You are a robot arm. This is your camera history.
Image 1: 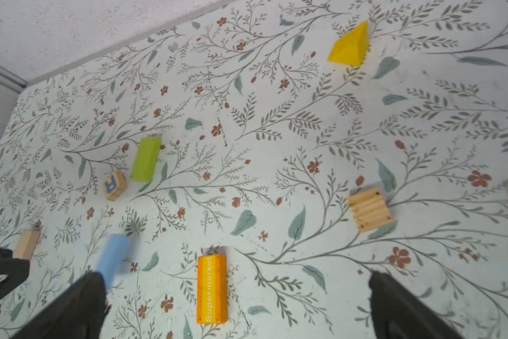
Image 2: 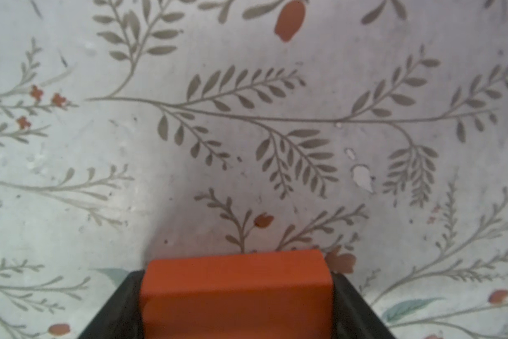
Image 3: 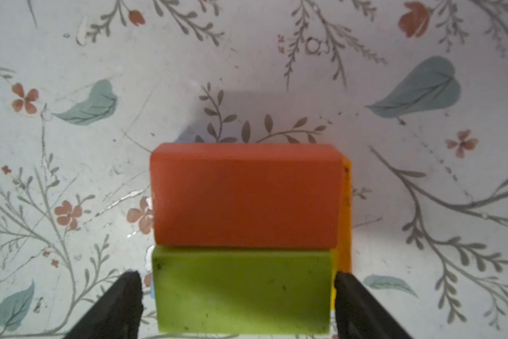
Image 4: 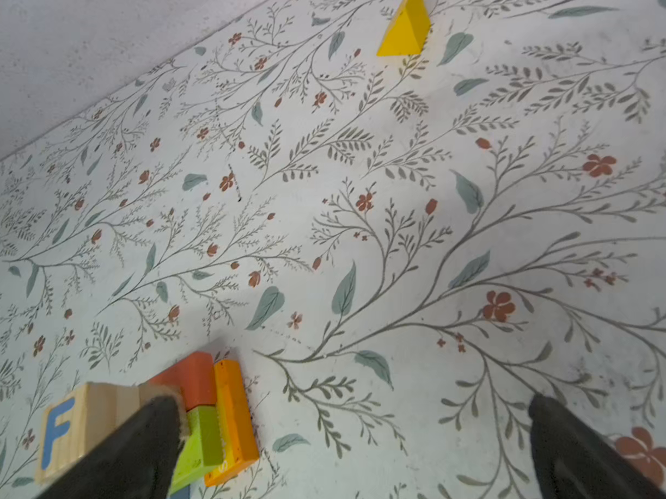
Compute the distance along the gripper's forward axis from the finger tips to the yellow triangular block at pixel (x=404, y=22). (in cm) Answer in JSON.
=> {"value_cm": 24}
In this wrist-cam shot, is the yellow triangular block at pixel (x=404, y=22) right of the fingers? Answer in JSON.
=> {"value": true}
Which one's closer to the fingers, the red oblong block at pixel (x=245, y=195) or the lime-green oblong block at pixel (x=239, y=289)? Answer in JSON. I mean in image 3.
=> {"value": "lime-green oblong block"}
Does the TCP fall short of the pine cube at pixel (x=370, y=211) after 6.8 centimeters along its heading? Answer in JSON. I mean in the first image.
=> {"value": true}
